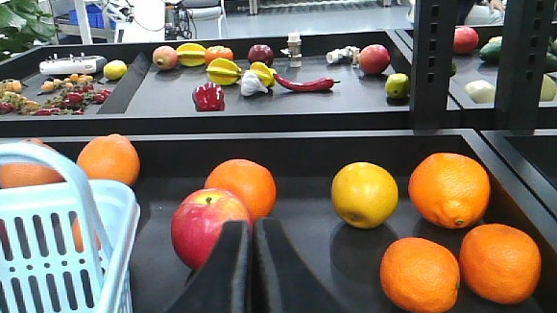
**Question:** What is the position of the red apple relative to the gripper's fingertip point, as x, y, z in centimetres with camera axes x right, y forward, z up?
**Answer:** [-6.3, 41.8, -5.6]

